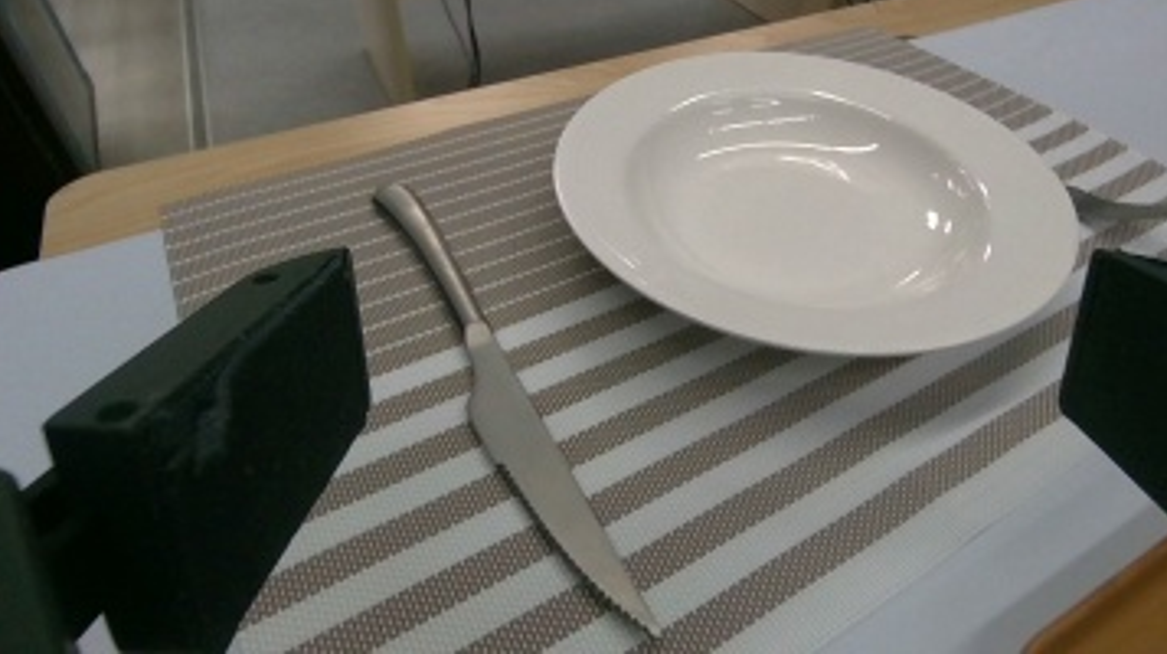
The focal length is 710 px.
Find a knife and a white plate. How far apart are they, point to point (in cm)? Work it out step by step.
Knife: at (508, 410), depth ≈ 24.1 cm
White plate: at (812, 197), depth ≈ 33.4 cm
Difference in the image plane ≈ 14.9 cm
Depth difference = 33.4 - 24.1 = 9.3 cm
Straight-line distance = sqrt(difference in the image plane^2 + depth difference^2) = sqrt(14.9^2 + 9.3^2) = 17.6 cm
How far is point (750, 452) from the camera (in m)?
0.235
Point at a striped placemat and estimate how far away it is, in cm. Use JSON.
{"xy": [792, 472], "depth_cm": 23.0}
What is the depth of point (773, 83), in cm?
36.9
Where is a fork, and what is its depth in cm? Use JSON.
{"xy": [1129, 210], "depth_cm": 33.6}
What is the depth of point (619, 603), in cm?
19.3
